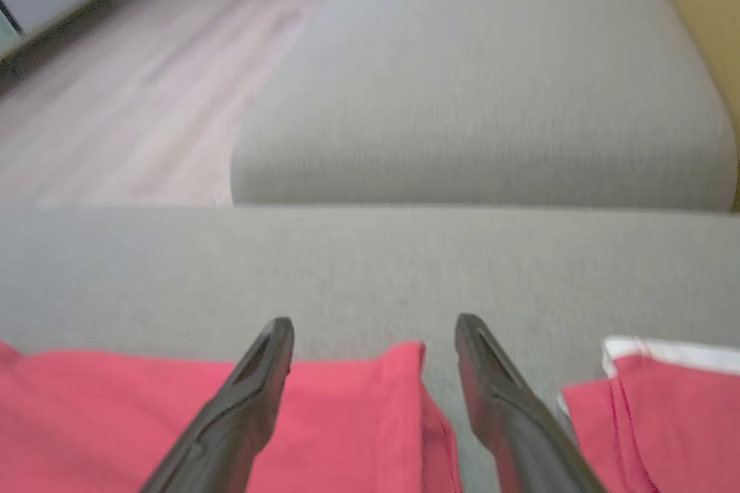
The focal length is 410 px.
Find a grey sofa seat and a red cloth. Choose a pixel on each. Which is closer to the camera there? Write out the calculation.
Grey sofa seat: at (500, 85), depth ≈ 41.9 cm
Red cloth: at (39, 433), depth ≈ 20.5 cm
Depths: 20.5 < 41.9
Closer: red cloth
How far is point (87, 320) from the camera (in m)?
0.284
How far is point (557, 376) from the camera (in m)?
0.206
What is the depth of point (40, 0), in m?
1.782
